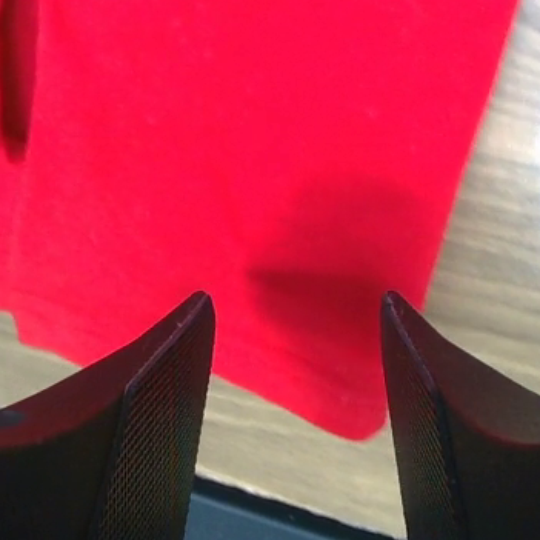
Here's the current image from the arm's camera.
Prompt: How far is the red cloth located at <219, 88> beyond where the jaws currently end, along the gripper axis?
Response: About 52 millimeters.

Prompt: How far left/right must the TCP travel to sit in line with the red cloth located at <219, 88>?
Response: Left by 20 millimeters.

